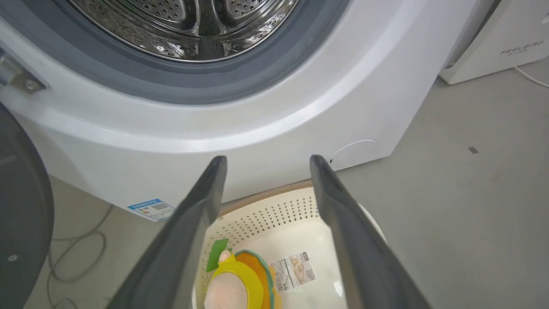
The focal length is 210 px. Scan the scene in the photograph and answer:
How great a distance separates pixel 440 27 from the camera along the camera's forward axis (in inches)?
9.60

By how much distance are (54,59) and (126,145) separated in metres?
0.128

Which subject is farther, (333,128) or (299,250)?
(299,250)

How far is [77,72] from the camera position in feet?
0.716

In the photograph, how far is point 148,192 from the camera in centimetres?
40.1

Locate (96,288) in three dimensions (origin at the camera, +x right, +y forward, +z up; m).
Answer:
(-0.425, 0.484, -0.334)

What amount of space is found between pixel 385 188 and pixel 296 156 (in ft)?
0.844

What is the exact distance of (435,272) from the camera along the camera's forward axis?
393 mm

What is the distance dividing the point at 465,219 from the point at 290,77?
19.16 inches

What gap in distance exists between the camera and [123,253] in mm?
524

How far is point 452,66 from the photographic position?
1.944 feet

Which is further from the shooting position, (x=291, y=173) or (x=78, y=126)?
(x=291, y=173)

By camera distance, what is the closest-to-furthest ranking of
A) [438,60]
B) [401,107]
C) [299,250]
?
1. [438,60]
2. [401,107]
3. [299,250]

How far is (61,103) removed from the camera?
0.785 ft

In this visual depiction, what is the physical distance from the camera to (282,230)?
0.480m

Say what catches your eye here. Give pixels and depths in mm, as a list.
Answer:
- basket (265, 213): 427 mm
- plush toy (239, 279): 328 mm
- open washing machine (275, 129): 344 mm

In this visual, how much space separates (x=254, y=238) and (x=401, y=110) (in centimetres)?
40.0

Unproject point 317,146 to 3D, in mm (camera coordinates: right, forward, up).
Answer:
(86, 402, 7)
